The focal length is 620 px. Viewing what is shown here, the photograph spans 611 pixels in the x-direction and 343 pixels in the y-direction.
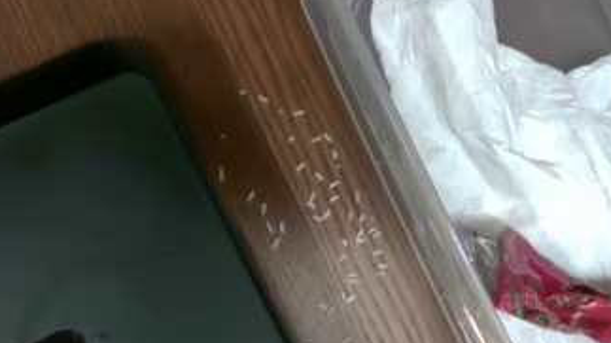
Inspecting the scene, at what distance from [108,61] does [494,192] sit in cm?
22.4

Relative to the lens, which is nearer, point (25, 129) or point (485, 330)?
point (485, 330)

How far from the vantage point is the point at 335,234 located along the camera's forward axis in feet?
1.17

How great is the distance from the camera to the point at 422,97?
33.8 cm

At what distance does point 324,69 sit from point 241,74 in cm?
4.7

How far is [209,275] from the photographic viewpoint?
13.87 inches

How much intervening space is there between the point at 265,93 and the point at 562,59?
18.1cm

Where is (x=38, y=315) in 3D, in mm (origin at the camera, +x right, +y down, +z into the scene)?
(-140, 76, 351)

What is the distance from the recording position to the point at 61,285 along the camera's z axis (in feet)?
1.15

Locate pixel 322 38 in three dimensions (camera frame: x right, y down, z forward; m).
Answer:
(0.011, -0.076, 0.355)

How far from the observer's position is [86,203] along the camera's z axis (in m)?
0.35

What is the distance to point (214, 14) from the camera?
1.169ft

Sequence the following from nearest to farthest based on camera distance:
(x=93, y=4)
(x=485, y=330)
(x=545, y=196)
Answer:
1. (x=485, y=330)
2. (x=545, y=196)
3. (x=93, y=4)

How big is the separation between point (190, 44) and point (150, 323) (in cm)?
15.5

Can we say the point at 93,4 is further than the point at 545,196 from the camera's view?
Yes

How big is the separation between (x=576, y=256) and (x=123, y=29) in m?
0.29

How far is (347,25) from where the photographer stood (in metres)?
0.26

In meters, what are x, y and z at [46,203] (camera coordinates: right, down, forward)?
(-0.137, 0.017, 0.351)

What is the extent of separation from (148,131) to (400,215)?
147mm

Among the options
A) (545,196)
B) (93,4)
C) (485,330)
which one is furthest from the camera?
(93,4)

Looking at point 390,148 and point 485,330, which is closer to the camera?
point 485,330

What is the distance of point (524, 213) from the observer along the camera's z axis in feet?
1.10

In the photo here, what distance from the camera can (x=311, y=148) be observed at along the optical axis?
35.7cm
